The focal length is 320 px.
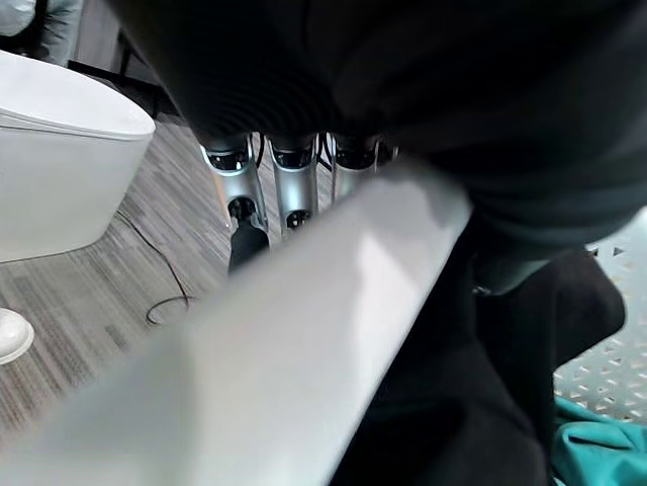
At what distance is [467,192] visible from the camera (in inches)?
3.08

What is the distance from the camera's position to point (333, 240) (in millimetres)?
70

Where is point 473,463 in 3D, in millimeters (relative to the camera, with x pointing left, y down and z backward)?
(-31, 45, -70)

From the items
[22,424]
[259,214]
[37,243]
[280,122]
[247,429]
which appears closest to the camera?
[247,429]

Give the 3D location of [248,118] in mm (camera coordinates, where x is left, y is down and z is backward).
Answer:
(21, -35, -79)

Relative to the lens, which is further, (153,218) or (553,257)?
(153,218)

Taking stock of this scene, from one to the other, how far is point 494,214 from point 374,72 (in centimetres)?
4.3

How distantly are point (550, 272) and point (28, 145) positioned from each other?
90.9 cm

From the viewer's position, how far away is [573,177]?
61 millimetres

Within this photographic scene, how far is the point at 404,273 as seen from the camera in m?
0.069

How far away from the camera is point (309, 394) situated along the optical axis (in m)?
0.059

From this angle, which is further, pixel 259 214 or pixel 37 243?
pixel 37 243

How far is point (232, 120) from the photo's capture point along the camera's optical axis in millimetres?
80

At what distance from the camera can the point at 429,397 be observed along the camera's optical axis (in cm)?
7.7

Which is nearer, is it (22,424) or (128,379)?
(128,379)

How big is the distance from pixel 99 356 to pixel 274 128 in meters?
0.872

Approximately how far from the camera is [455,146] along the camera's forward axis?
0.207 ft

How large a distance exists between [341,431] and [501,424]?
0.139ft

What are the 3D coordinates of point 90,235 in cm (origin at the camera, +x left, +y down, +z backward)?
(72.5, -7.6, -95.7)

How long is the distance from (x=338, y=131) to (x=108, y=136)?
89.3cm

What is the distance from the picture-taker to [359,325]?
2.50 inches

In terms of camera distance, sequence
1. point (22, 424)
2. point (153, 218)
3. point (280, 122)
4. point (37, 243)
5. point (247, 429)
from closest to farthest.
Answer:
point (247, 429), point (280, 122), point (22, 424), point (37, 243), point (153, 218)
